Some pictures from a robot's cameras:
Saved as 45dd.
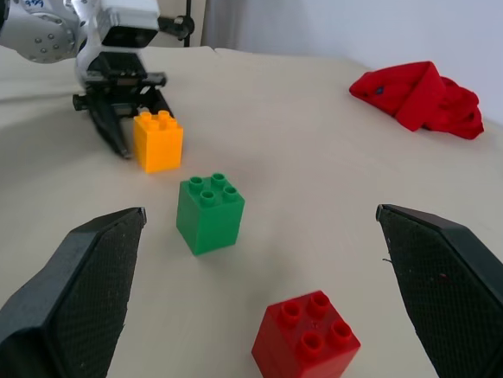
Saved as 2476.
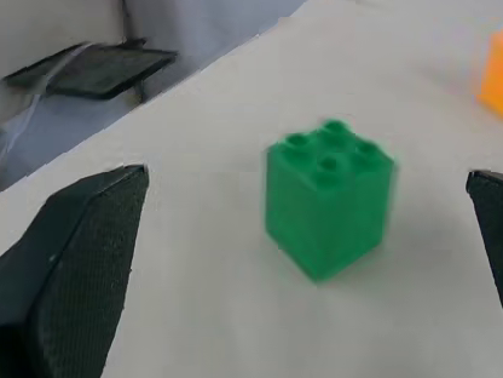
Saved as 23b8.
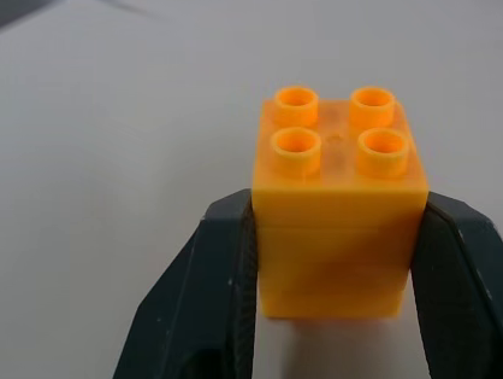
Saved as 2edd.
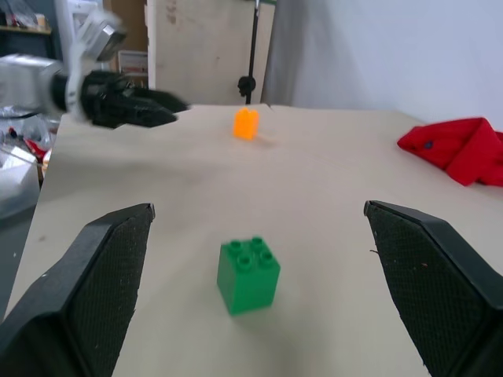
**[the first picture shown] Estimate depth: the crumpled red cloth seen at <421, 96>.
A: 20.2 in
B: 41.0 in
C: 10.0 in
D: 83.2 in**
A

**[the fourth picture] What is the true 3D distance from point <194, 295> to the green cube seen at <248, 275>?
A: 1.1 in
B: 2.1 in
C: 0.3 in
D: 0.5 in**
B

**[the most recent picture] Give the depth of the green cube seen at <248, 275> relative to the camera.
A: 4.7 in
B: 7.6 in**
B

